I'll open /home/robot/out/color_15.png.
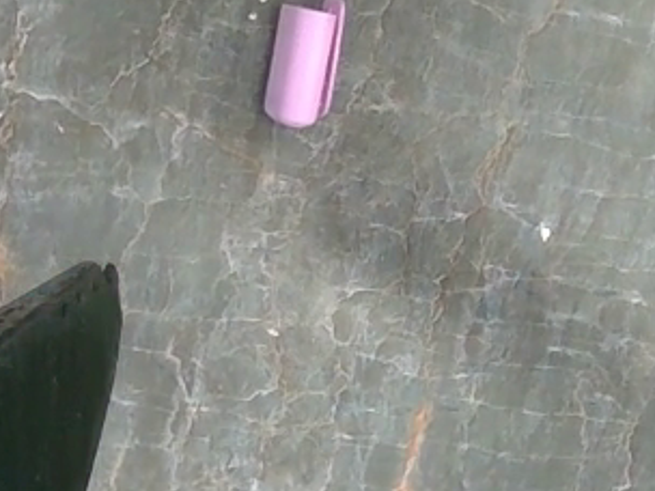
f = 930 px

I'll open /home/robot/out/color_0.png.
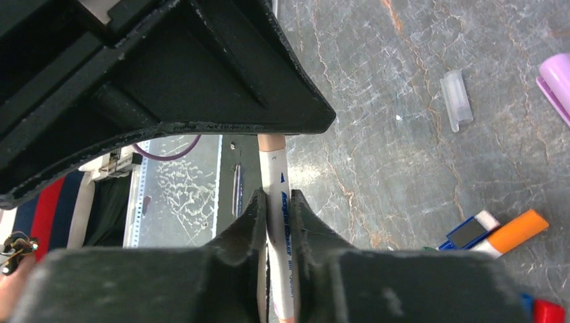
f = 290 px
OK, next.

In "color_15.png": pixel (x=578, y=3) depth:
318mm.
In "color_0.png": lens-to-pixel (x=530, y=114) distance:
183mm.
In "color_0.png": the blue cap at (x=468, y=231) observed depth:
187mm.
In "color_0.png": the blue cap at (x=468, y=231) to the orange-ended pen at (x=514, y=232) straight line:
24mm.
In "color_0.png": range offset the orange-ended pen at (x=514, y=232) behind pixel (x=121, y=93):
87mm.
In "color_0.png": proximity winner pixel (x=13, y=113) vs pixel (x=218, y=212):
Pixel (x=13, y=113).
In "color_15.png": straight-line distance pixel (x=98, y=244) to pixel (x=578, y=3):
192mm.
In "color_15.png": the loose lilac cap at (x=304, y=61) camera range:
306mm.
